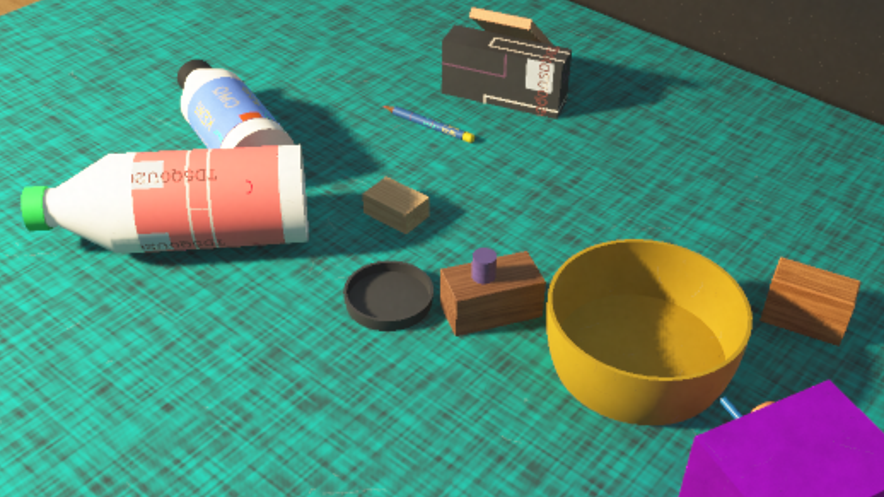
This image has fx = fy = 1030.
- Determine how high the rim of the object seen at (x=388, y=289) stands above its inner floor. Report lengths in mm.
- About 8 mm.
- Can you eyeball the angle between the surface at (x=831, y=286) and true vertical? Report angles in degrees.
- About 89 degrees.
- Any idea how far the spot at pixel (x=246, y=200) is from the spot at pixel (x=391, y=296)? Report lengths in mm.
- About 115 mm.
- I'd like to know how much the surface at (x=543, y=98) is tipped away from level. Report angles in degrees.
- About 90 degrees.
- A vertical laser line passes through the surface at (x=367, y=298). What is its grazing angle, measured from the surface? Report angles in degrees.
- About 90 degrees.
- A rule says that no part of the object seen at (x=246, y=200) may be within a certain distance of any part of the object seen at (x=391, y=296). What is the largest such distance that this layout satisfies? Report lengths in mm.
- About 43 mm.
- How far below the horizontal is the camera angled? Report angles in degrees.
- About 40 degrees.
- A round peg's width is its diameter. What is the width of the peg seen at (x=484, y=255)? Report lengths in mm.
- About 16 mm.
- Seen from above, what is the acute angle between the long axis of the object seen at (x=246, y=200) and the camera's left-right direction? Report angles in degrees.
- About 7 degrees.
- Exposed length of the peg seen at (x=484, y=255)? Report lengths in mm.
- About 18 mm.
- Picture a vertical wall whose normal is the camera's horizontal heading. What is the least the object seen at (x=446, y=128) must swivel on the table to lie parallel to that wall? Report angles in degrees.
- About 32 degrees.
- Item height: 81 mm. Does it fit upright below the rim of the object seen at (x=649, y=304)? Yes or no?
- No.
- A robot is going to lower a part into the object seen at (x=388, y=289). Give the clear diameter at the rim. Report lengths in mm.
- About 56 mm.
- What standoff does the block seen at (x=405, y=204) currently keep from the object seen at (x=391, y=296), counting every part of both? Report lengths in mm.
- About 42 mm.
